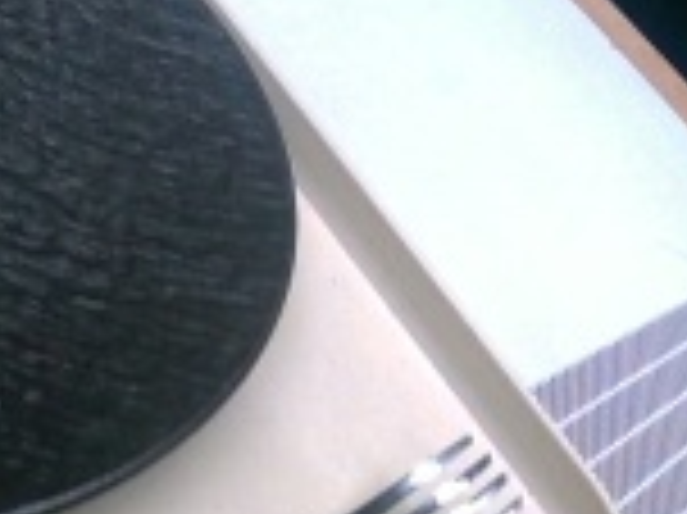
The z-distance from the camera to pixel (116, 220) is 0.200 m.
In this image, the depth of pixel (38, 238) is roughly 0.190 m.
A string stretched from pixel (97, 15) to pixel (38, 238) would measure 0.072 m.
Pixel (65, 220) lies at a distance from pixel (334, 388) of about 0.071 m.
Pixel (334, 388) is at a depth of 0.224 m.
